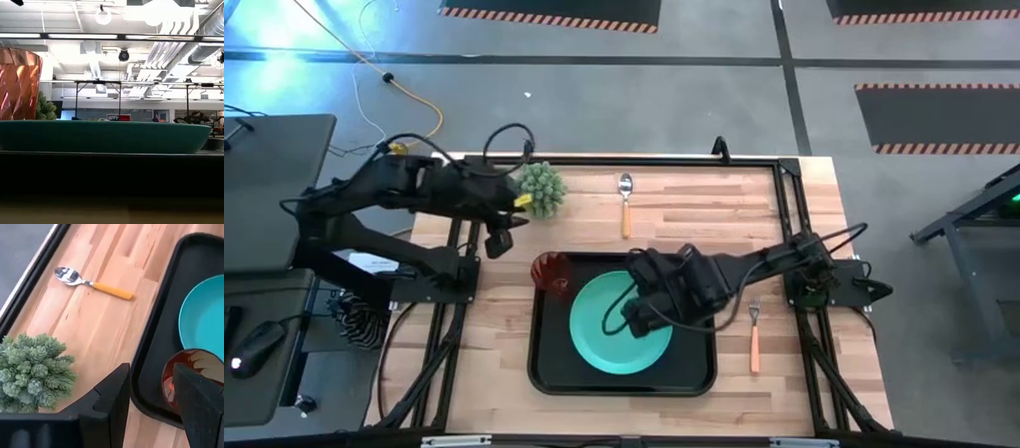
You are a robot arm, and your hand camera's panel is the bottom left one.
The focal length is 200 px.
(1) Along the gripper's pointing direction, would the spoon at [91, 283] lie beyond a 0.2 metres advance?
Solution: Yes
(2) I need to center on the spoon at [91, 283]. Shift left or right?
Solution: Left!
